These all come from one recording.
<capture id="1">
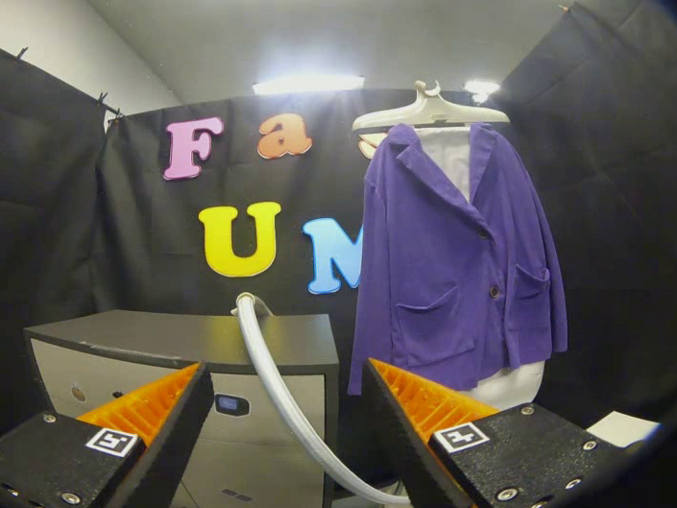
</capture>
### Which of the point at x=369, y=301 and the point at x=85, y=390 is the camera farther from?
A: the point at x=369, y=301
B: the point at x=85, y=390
A

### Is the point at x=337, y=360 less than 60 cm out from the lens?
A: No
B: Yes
B

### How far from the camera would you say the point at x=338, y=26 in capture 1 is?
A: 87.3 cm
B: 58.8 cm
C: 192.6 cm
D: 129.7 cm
C

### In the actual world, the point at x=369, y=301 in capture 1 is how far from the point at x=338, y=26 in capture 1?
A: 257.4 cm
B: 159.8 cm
A

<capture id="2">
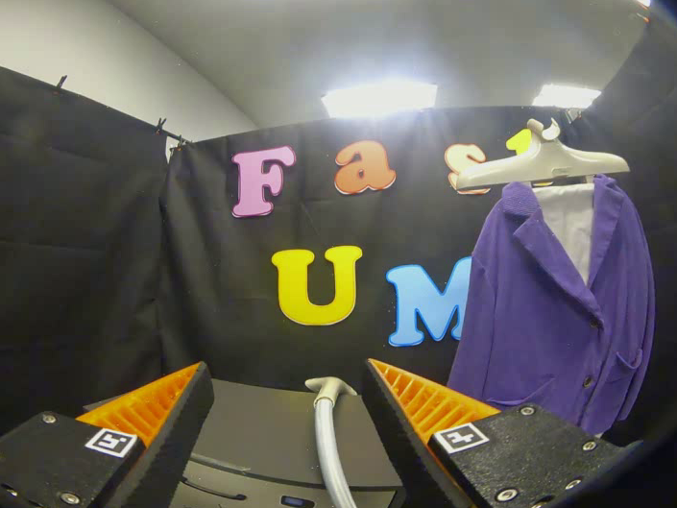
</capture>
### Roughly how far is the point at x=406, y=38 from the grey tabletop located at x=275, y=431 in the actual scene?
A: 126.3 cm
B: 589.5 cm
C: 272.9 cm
C

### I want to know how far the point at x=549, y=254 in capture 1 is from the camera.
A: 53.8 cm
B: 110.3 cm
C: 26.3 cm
A

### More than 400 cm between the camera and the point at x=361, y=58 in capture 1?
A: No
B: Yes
A

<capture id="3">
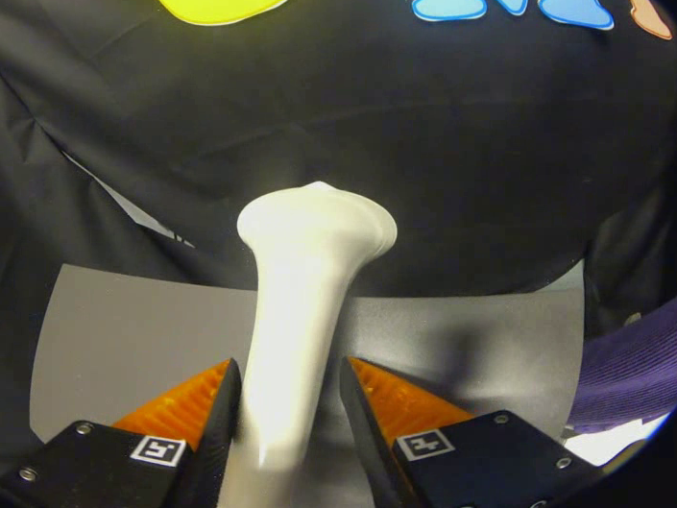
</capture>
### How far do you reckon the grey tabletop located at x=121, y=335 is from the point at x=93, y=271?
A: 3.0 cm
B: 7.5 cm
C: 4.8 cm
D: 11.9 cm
D

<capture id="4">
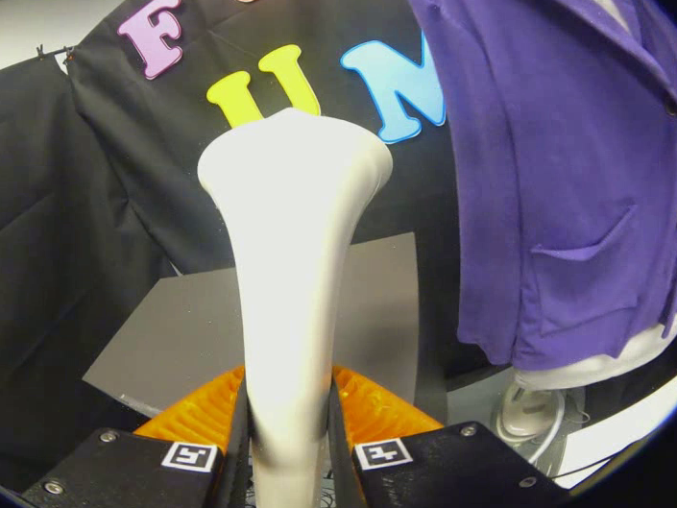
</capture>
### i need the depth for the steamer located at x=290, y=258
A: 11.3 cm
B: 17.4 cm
A

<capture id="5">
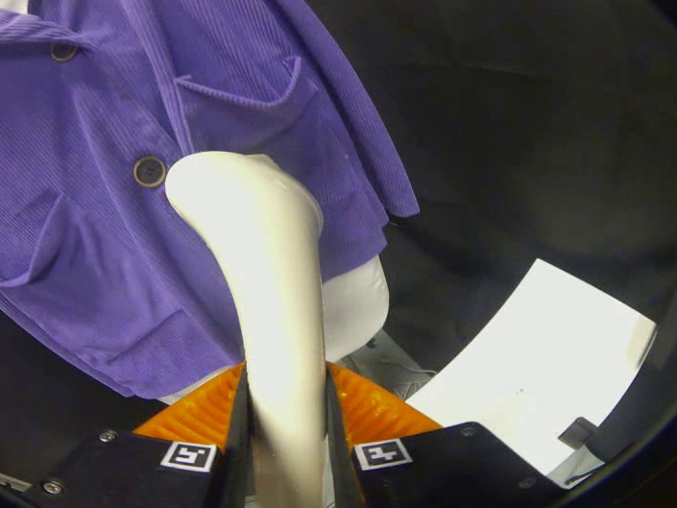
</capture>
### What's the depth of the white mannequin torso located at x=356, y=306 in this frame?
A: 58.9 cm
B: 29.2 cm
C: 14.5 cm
B

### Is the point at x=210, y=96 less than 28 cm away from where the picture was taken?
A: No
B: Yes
B

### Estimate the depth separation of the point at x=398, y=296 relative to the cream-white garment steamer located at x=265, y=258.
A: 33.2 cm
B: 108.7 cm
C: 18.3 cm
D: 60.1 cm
B

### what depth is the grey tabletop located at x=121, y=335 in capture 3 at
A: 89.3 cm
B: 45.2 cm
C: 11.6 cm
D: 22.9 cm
D

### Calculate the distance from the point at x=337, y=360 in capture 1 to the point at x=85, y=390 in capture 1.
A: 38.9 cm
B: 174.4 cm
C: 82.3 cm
A

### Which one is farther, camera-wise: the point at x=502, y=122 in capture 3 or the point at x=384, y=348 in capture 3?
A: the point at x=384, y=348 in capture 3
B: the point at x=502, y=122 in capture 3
B

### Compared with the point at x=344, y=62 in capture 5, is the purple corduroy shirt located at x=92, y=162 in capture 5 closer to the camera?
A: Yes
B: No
A

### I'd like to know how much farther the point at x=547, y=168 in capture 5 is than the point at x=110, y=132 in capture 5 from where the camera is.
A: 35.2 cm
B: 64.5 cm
A

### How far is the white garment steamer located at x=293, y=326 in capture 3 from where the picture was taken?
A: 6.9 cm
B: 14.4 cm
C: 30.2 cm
B

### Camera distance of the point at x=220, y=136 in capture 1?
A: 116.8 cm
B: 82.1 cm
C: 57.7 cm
A

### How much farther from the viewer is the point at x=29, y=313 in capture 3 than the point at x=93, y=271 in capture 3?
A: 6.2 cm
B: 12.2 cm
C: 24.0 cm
C

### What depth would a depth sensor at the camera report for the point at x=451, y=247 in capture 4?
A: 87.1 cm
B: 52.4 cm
A

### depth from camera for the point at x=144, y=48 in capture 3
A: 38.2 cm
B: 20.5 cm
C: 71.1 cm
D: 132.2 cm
A

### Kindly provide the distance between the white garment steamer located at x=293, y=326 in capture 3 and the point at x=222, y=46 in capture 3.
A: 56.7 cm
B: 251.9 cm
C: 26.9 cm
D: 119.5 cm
A

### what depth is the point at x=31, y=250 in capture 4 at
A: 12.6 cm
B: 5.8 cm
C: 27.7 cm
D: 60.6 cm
D

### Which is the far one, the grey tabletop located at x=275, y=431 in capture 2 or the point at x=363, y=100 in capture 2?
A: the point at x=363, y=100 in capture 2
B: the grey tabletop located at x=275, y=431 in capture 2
A

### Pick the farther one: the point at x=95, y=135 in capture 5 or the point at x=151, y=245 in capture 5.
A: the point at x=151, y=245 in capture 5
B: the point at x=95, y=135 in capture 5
A

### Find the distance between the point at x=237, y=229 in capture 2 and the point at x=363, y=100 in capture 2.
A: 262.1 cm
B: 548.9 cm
A

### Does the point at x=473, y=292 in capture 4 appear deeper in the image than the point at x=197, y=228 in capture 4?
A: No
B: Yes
A

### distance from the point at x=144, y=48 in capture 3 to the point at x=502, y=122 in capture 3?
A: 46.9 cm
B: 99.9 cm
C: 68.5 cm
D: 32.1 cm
C

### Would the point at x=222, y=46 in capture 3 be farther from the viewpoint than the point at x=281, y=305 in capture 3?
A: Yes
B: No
A

